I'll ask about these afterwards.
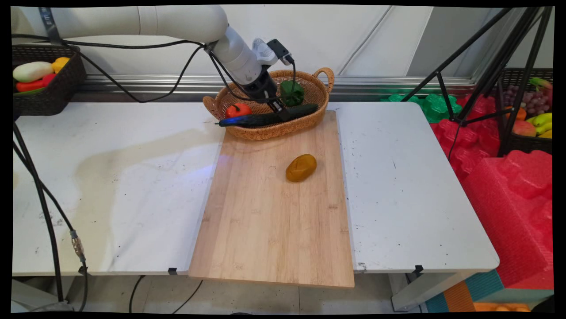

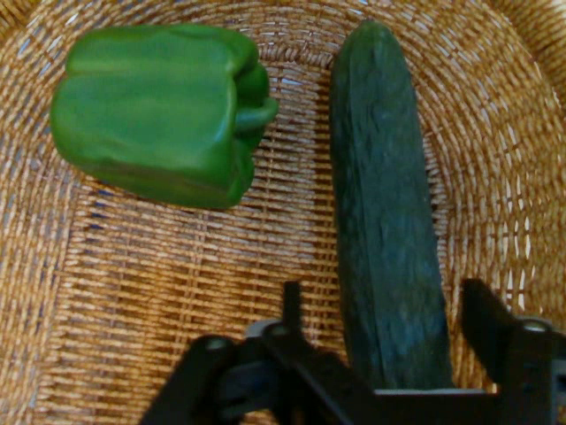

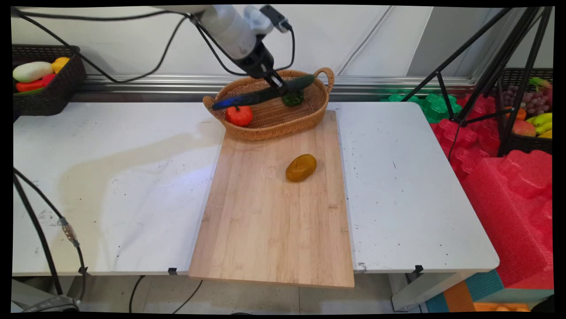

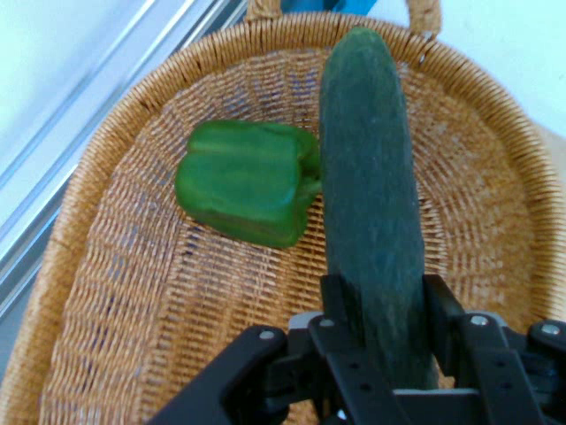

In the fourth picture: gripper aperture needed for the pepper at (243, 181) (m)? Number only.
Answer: 0.084
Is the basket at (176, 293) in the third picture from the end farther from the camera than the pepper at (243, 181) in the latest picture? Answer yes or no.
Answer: No.
